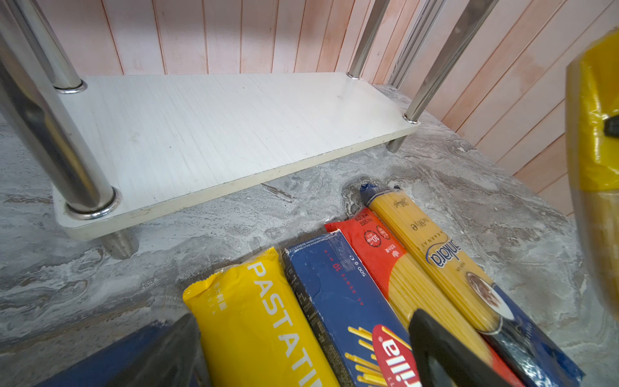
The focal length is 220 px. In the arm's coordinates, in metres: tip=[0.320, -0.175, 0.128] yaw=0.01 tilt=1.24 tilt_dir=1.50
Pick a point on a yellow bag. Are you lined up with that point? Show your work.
Yellow bag: pixel (261, 348)
Where the gripper would land if it went straight down: (275, 361)
Error right in the image ≈ -0.011 m
Error up in the image ≈ 0.007 m
Image right, in the arm's axes = (cos(yaw), sin(yaw)) = (cos(0.01), sin(0.01)) = (1.000, 0.010)
Image up, in the arm's axes = (-sin(yaw), cos(yaw)) = (-0.010, 1.000)
Move = error right · image right + error up · image up = -0.011 · (1.000, 0.010) + 0.007 · (-0.010, 1.000) = (-0.011, 0.007) m
Target = tip + move = (0.320, -0.175) + (-0.011, 0.007) = (0.309, -0.168) m
Length of the move = √((-0.011)² + 0.007²) = 0.013 m
Lined up (within 0.02 m)? 0.013 < 0.02, so yes
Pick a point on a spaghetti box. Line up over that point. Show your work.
Spaghetti box: pixel (362, 335)
Where the gripper would land if it went straight down: (275, 361)
Error right in the image ≈ 0.067 m
Error up in the image ≈ 0.016 m
Image right, in the arm's axes = (cos(yaw), sin(yaw)) = (cos(0.01), sin(0.01)) = (1.000, 0.010)
Image up, in the arm's axes = (-sin(yaw), cos(yaw)) = (-0.010, 1.000)
Move = error right · image right + error up · image up = 0.067 · (1.000, 0.010) + 0.016 · (-0.010, 1.000) = (0.067, 0.017) m
Target = tip + move = (0.320, -0.175) + (0.067, 0.017) = (0.387, -0.158) m
Length of the move = √(0.067² + 0.017²) = 0.069 m
Lined up already (within 0.02 m)? 0.069 ≥ 0.02, so no
